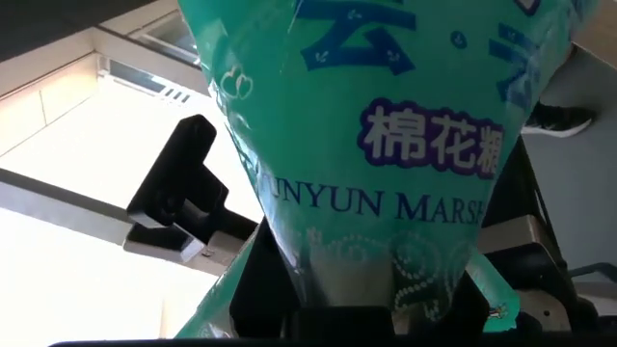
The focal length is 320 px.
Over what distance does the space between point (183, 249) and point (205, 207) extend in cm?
8.8

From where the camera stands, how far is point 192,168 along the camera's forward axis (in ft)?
0.871

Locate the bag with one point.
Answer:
[387,145]

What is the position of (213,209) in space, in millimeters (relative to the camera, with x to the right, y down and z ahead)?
(-88, 36, 297)

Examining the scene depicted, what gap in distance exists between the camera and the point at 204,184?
0.922 feet

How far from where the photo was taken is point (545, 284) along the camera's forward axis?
48.4cm

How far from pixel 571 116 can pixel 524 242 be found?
1081 mm

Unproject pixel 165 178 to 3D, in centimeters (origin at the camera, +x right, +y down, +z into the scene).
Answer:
(-10.8, 0.5, 24.0)

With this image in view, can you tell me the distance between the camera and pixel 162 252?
0.359 meters

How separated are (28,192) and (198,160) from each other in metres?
1.621

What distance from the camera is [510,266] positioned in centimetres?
51.7

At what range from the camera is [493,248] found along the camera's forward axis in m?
0.540

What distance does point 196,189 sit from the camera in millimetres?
272

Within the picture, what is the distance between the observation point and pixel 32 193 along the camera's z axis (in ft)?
4.603
